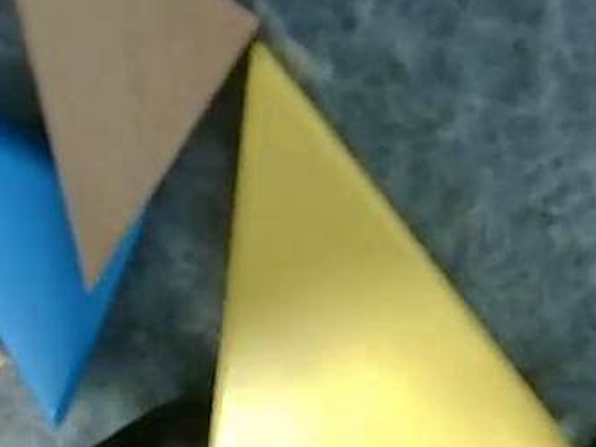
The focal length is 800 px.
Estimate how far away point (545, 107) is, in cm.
9.6
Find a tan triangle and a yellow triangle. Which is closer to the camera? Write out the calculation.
Tan triangle: at (112, 47), depth ≈ 8.4 cm
Yellow triangle: at (344, 419), depth ≈ 10.5 cm
Depths: 8.4 < 10.5
Closer: tan triangle
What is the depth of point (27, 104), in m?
0.098
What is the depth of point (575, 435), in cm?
11.5
